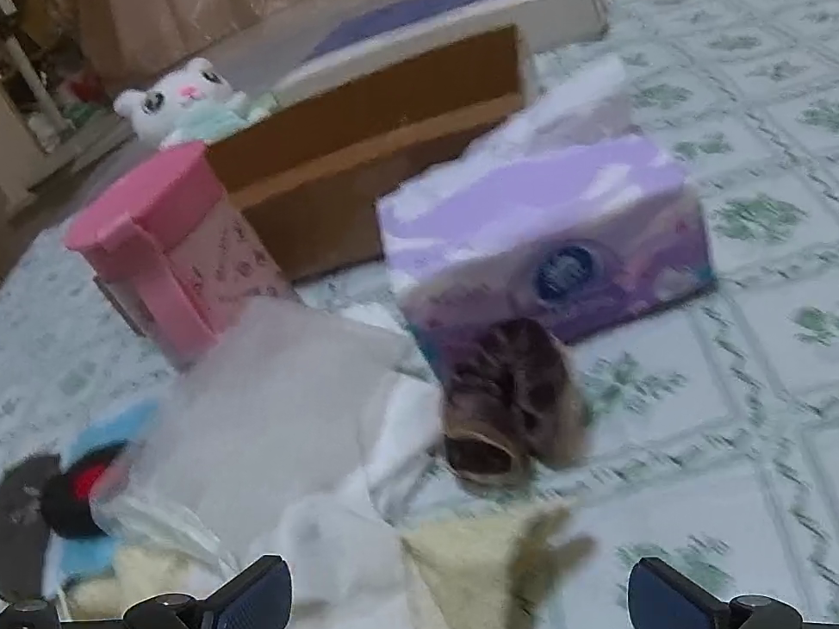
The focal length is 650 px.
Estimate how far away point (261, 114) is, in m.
0.610
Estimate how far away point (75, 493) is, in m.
0.287
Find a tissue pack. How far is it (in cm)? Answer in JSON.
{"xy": [573, 238], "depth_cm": 25.0}
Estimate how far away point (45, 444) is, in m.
0.418
